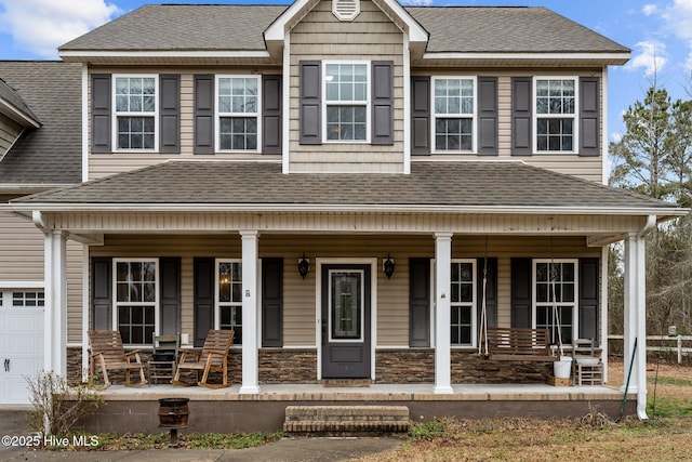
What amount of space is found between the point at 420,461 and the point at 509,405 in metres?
2.43

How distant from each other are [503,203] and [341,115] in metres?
3.13

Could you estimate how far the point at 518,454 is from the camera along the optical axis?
796 centimetres

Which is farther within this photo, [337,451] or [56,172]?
[56,172]

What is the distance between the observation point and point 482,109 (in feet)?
37.5

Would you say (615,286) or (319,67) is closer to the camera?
(319,67)

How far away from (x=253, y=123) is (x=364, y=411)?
17.0 feet

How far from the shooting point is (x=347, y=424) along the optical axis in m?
9.12

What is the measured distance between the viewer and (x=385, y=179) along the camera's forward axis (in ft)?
34.7

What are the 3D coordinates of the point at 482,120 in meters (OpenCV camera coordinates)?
(2.33, -1.88, 11.46)

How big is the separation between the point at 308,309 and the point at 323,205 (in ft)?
8.49

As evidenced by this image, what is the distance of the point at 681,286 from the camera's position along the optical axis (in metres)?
19.4

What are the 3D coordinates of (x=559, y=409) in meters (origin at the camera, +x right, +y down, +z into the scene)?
(3.05, 2.55, 9.63)

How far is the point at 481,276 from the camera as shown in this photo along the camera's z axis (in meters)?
11.4

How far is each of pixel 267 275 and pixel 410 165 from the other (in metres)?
3.00

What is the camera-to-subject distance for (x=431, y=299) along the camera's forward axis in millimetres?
11273

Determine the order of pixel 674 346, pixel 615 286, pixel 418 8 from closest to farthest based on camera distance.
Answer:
pixel 418 8 < pixel 674 346 < pixel 615 286

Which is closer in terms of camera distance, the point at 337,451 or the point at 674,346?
the point at 337,451

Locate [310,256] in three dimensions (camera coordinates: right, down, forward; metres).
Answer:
(-0.59, 0.44, 11.30)

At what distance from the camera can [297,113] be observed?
10.9 meters

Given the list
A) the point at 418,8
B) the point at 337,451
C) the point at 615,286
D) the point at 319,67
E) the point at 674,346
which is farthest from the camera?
the point at 615,286

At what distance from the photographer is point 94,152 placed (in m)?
11.4

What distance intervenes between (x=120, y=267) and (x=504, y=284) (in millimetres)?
6478
